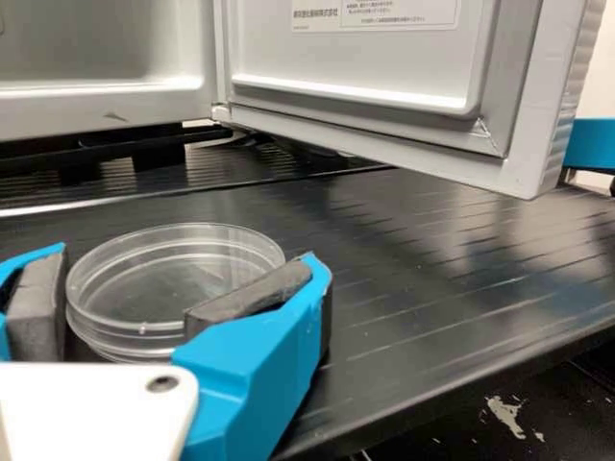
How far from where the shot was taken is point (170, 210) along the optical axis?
318 millimetres

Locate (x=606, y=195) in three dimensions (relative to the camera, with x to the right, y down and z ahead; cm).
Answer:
(26.4, -2.7, 37.8)

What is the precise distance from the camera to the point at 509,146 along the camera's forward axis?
0.780 feet

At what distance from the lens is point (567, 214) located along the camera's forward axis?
333 millimetres

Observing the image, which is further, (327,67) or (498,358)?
(327,67)

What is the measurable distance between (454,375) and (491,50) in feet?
0.553

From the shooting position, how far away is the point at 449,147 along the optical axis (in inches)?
10.53

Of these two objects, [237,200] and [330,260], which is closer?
[330,260]

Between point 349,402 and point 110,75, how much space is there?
0.553 m

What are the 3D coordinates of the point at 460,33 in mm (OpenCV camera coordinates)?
(87, -107, 240)

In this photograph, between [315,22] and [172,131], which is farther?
[172,131]

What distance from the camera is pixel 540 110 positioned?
22.1 cm

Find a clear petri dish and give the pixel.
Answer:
(174,279)

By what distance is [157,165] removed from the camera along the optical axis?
0.429 metres

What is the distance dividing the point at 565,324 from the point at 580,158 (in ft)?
0.479

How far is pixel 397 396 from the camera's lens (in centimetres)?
15.8

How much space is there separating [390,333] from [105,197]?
0.837 feet

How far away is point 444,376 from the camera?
167 mm
